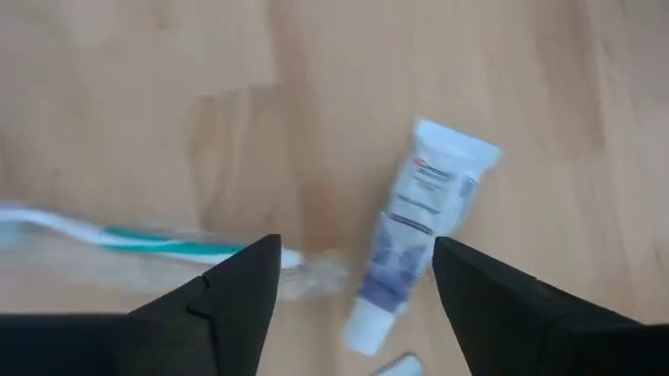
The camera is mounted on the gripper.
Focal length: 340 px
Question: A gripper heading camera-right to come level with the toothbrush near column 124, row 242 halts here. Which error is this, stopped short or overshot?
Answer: overshot

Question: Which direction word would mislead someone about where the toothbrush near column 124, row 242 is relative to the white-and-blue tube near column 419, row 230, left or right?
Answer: right

